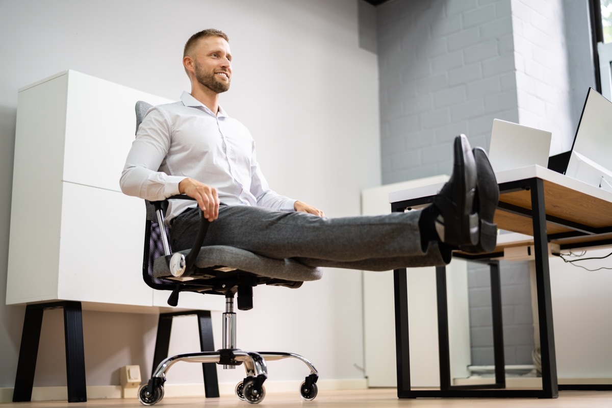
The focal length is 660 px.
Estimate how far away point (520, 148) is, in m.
2.420
